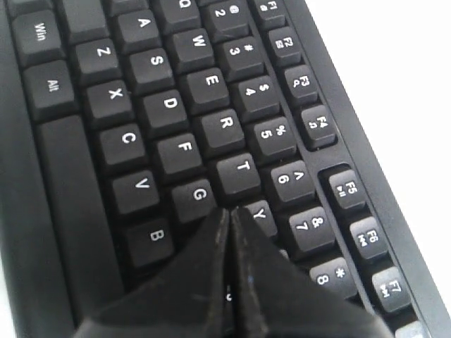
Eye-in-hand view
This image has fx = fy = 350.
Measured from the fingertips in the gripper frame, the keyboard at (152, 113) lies 0.029 meters left, 0.042 meters up and 0.031 meters forward.
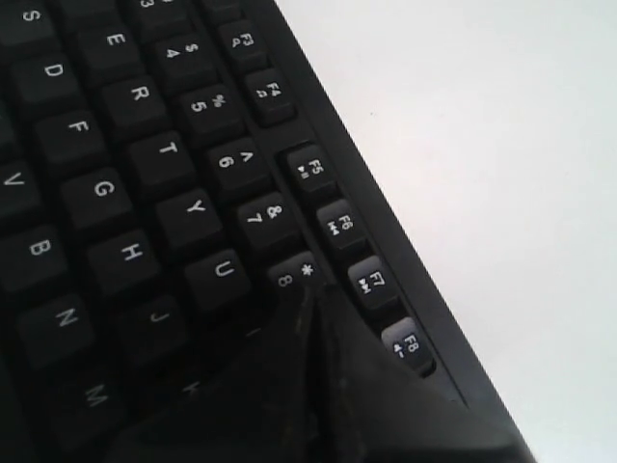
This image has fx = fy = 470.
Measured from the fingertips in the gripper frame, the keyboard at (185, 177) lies 0.035 meters left, 0.036 meters up and 0.027 meters forward.
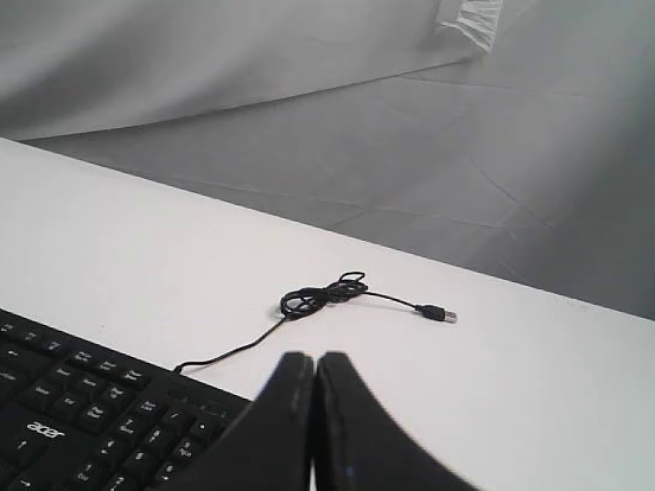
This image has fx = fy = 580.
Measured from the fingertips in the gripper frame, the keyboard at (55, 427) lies 0.146 meters left, 0.137 meters down and 0.188 meters forward.
